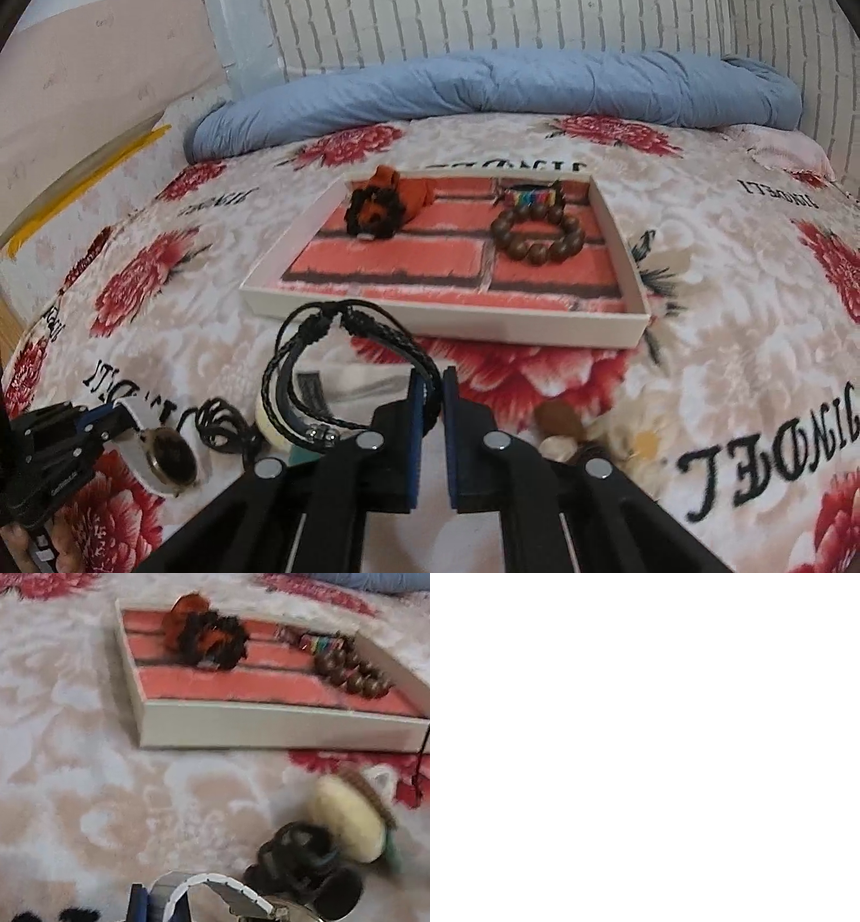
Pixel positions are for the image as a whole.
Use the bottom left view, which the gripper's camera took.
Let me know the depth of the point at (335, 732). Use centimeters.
28.9 cm
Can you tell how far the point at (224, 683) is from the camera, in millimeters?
351 mm
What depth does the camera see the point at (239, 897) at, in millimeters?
116 mm
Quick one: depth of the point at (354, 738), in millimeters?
300 mm
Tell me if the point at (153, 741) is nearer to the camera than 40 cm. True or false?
true
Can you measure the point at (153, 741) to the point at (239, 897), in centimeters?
15.4 cm
